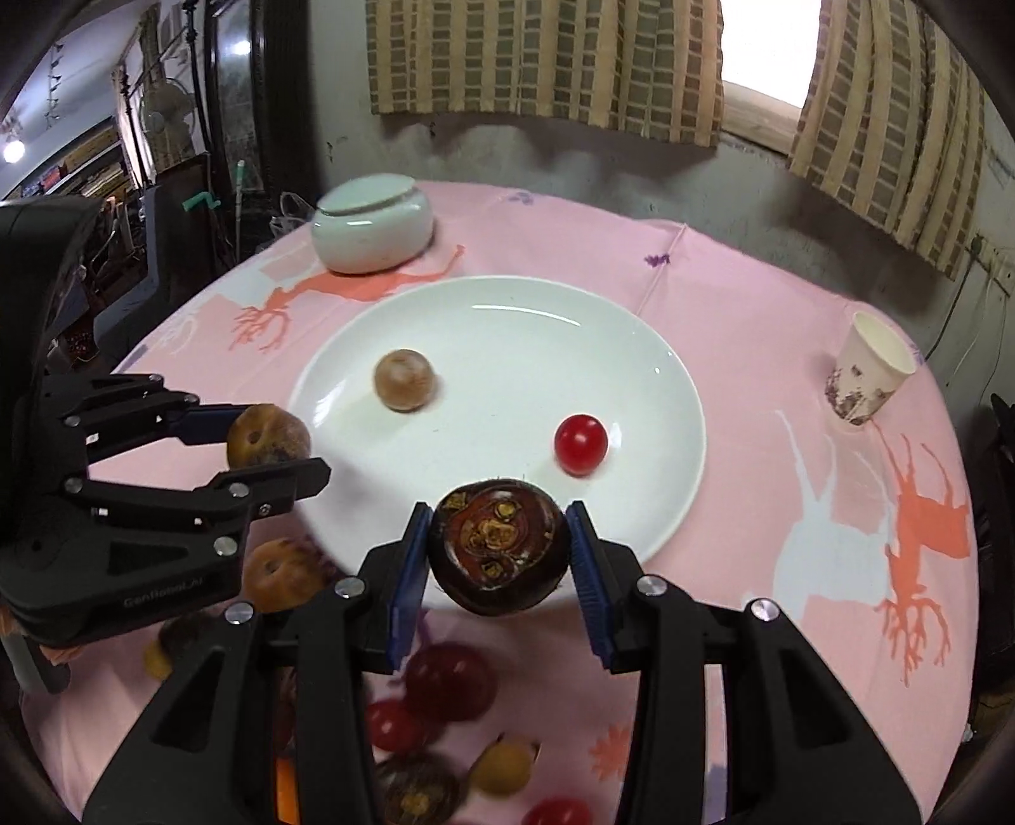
### Would the dark purple fruit located at (498, 542) need a longer hook than the red cherry tomato located at (579, 442) to pull it in to the camera?
A: no
B: yes
A

### If a slot were just wide enough for the red cherry tomato located at (579, 442) to pass through, could the white oval dish located at (375, 221) pass through it too?
A: no
B: yes
A

### Would placing the white oval dish located at (375, 221) require more free space than placing the red cherry tomato located at (579, 442)?
A: yes
B: no
A

### If the gripper traveled in a straight line from the camera to each object, which trip would be shorter, the dark purple fruit located at (498, 542) or the red cherry tomato located at (579, 442)?
A: the dark purple fruit
B: the red cherry tomato
A

